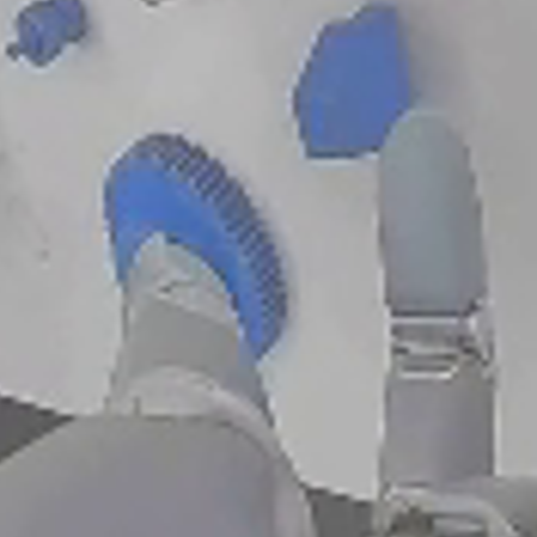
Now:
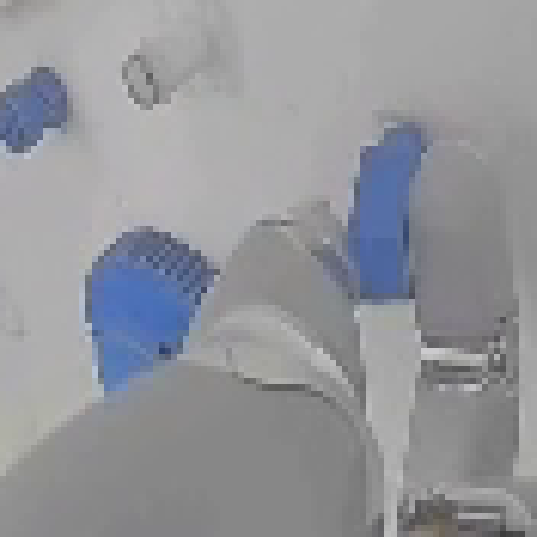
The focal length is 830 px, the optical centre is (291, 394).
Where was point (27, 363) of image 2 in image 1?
[52, 283]
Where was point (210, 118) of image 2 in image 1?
[213, 18]
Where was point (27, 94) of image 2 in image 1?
[47, 10]
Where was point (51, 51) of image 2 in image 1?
out of view
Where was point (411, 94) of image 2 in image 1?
out of view
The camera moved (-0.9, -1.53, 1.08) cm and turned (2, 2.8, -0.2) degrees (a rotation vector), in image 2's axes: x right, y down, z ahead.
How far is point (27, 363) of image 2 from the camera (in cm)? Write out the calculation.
In image 1: (52, 283)
Lens distortion: too large to triangulate
Depth by eye ≈ 29.1 cm
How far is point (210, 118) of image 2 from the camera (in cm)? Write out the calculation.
In image 1: (213, 18)
Lens distortion: too large to triangulate
Depth by eye ≈ 17.2 cm
